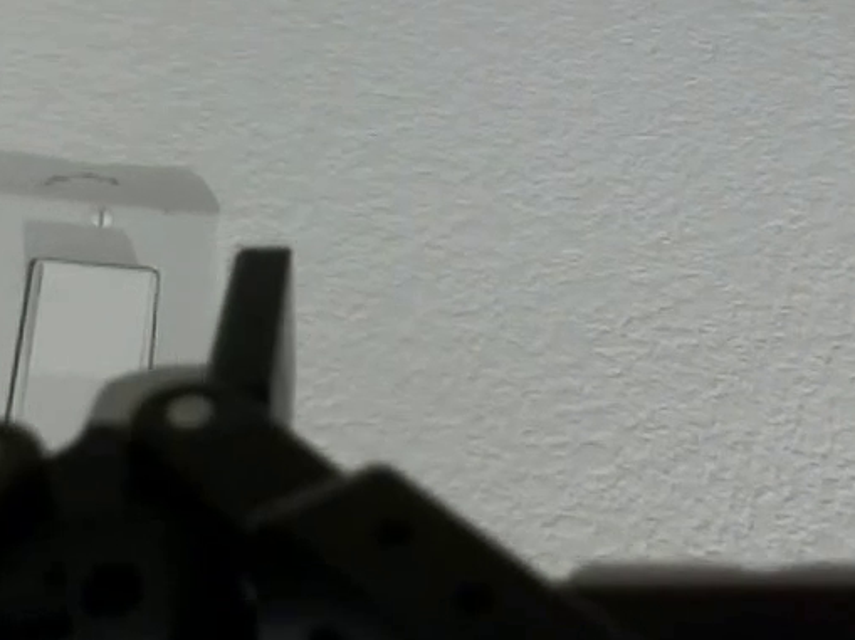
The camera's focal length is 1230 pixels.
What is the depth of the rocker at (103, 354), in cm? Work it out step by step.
Actual size ≈ 3.3 cm
Endpoints: (18, 346), (151, 360)
Apparent size = √((151 - 18)² + (360 - 346)²) = 134 px
Depth = focal length · actual size / apparent size = 1230 · 3.3 / 134 = 30.3 cm
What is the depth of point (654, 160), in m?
0.40
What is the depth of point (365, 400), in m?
0.33
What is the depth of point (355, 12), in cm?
41.2
